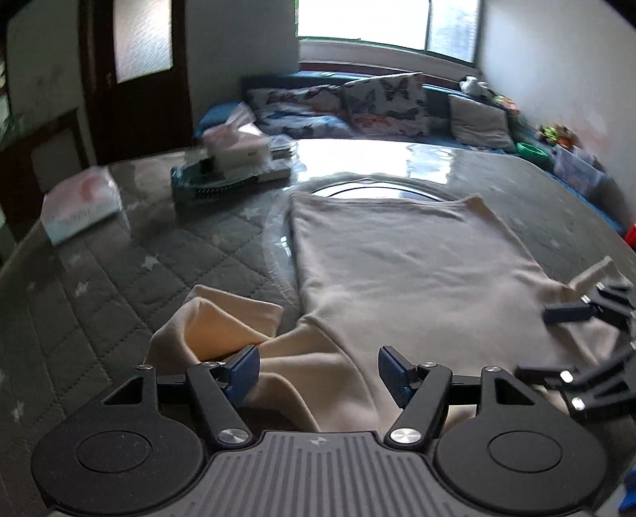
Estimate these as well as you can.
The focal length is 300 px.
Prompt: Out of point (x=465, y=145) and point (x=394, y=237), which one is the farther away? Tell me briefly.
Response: In this photo, of point (x=465, y=145) and point (x=394, y=237), the more distant one is point (x=465, y=145).

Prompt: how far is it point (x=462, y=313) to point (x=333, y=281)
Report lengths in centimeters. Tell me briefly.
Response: Taking depth into account, point (x=462, y=313) and point (x=333, y=281) are 12 cm apart.

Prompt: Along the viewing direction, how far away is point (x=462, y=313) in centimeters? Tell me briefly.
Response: Seen from the camera, point (x=462, y=313) lies at a depth of 24 cm.

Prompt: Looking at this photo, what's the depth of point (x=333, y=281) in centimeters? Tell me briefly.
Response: The camera sees point (x=333, y=281) at a depth of 26 cm.

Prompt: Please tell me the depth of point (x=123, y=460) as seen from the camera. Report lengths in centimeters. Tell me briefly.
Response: The camera is separated from point (x=123, y=460) by 4 cm.

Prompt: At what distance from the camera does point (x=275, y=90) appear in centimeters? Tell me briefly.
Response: Relative to the camera, point (x=275, y=90) sits at a depth of 160 cm.

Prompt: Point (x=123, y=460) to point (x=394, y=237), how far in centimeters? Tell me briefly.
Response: A string stretched from point (x=123, y=460) to point (x=394, y=237) would measure 31 cm.

